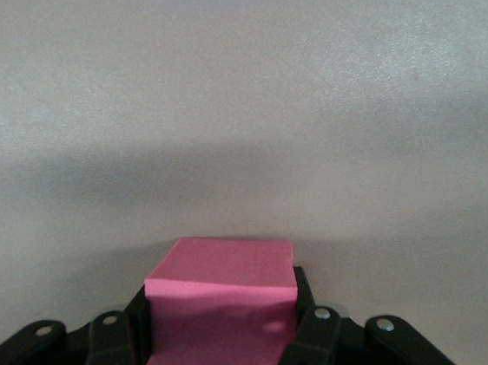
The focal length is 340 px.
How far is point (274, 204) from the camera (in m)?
0.17
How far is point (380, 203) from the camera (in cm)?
17.3
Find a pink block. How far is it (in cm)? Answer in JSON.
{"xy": [222, 295], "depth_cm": 12.0}
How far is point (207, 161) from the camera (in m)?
0.17
